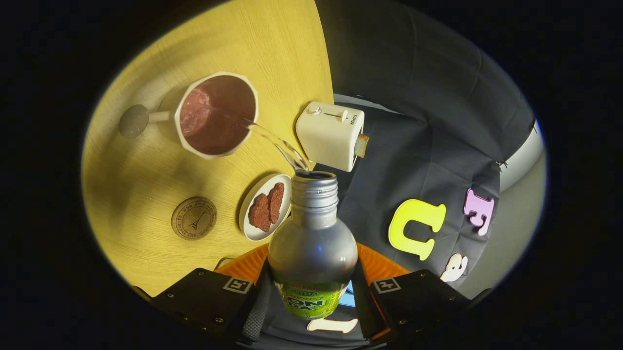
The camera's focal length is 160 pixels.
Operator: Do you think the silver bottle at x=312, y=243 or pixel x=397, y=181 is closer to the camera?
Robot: silver bottle at x=312, y=243
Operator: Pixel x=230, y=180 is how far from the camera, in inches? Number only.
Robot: 10.6
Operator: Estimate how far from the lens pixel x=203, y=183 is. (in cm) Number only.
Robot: 21.4
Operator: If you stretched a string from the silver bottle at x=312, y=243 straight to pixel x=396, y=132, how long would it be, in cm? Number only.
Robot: 93.8
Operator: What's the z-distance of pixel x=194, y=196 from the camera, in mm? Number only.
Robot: 202
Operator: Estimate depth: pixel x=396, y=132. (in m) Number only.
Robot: 0.810
